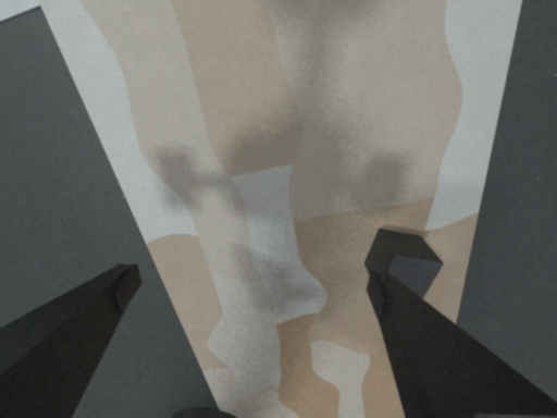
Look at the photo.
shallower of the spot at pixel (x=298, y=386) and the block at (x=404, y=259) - the block at (x=404, y=259)
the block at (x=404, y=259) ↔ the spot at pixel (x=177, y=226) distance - 14 centimetres
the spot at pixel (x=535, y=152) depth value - 16 centimetres
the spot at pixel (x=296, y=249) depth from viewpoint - 19 centimetres
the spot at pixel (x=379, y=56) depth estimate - 14 centimetres
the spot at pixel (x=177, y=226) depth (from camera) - 18 centimetres
